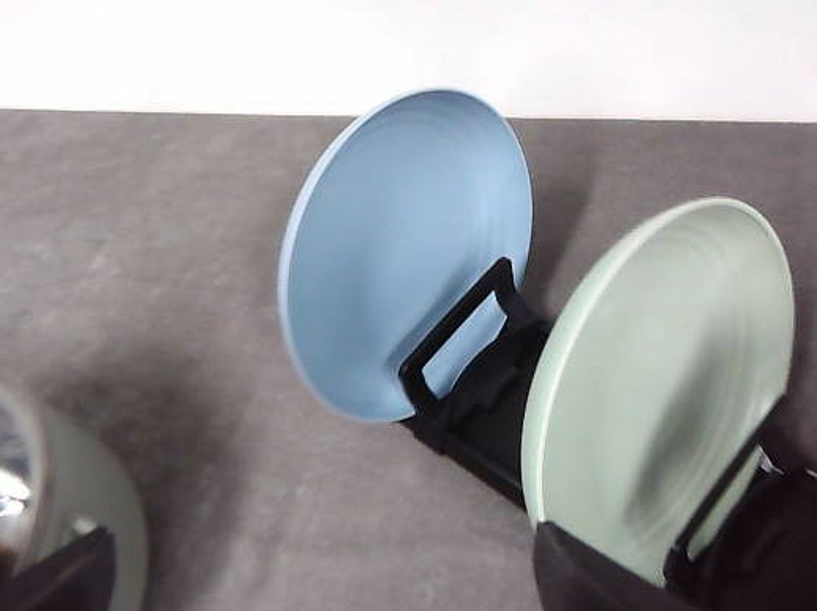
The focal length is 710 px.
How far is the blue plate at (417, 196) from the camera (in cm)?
42.4
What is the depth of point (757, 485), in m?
0.395
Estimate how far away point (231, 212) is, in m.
0.658
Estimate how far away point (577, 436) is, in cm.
33.9
